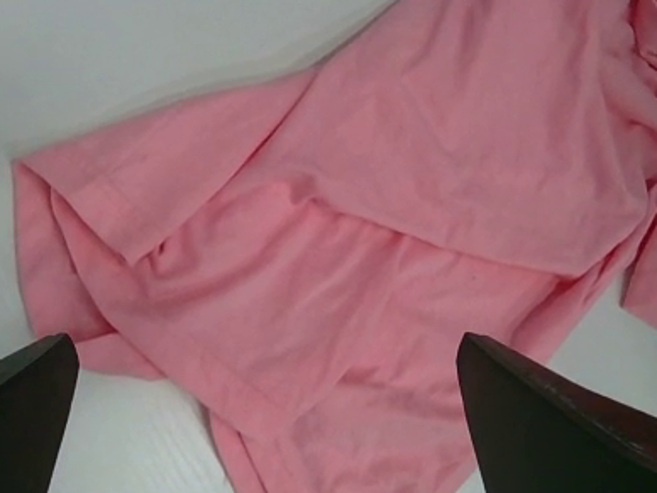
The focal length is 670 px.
[request] What's the z-distance of the point at (436,231) from the camera, in mm? Number only.
[reply] 403
[request] Please report the distance between the lens and the point at (7,309). (in mm) Number only.
[reply] 308
[request] How much distance separates the camera from the point at (2,451), in mm? Number only.
[reply] 106
[request] What distance separates the point at (148,395) from the point at (522,138), in mm? Number only.
[reply] 277
[request] Which lies at the greater depth: the point at (522,138) or the point at (237,68)?
[reply] point at (522,138)
[request] What depth would a depth sensor at the camera report for the point at (148,395), in mm? Number only.
[reply] 338
[request] How far apart, point to point, are the point at (237,68) and the point at (46,373), in mm? Number only.
[reply] 258
[request] For this image, determine the depth of the point at (46,373). (in mm) Number only.
[reply] 127
